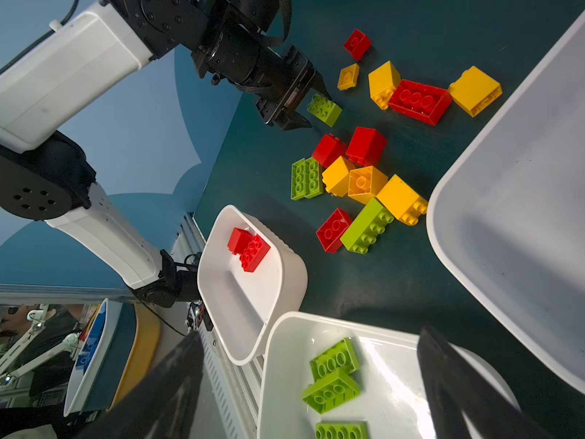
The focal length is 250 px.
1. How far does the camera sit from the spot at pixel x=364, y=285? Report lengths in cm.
30.0cm, roughly.
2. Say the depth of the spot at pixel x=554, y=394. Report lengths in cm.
The depth is 17.3cm.
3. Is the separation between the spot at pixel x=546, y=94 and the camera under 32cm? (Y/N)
Y.
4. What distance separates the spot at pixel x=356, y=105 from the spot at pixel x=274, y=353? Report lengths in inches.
About 13.5in.
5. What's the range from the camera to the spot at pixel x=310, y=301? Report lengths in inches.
Looks like 14.1in.
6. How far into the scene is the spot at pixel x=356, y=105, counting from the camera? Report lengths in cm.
Close to 36.8cm.
